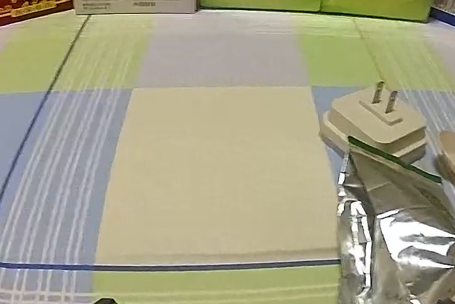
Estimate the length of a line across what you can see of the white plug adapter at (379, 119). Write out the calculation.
Actual span ≈ 7.0 cm
Edge pixels: (326, 112), (424, 126)
Apparent span = sqrt((424 - 326)^2 + (126 - 112)^2) = 99 px
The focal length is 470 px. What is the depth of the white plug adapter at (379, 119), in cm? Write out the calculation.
Distance = focal length * actual span / apparent span = 470 * 7.0 / 99 = 33.2 cm
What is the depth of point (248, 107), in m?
0.361
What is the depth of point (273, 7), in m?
0.485
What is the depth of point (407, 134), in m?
0.312
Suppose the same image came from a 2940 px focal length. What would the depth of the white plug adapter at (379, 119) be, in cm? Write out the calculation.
Distance = focal length * actual span / apparent span = 2940 * 7.0 / 99 = 207.9 cm
